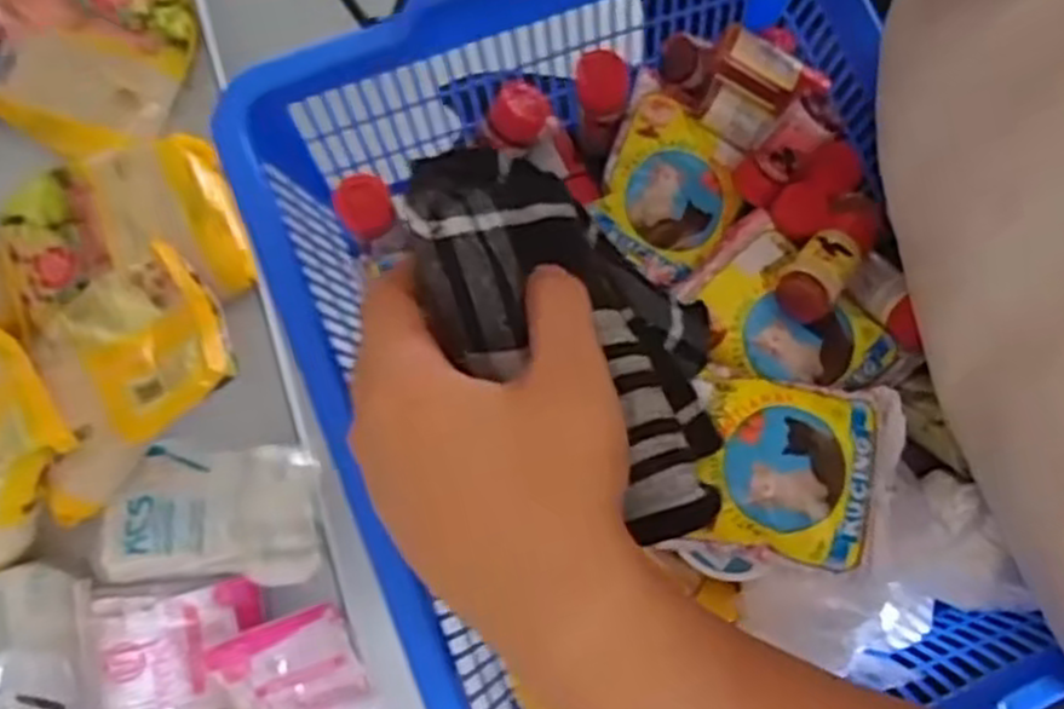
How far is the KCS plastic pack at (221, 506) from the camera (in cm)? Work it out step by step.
Edge pixels: (102, 516), (318, 514)
Physical size ≈ 17.0 cm
Size in the image = √((318 - 102)² + (516 - 514)²) = 216 px
Focal length ≈ 930 px
Depth = focal length × physical size / size in the image = 930 × 17.0 / 216 = 73.2 cm
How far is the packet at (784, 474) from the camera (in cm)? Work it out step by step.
Edge pixels: (699, 466), (897, 465)
Physical size ≈ 7.6 cm
Size in the image = √((897 - 699)² + (466 - 465)²) = 198 px
Depth = focal length × physical size / size in the image = 930 × 7.6 / 198 = 35.7 cm
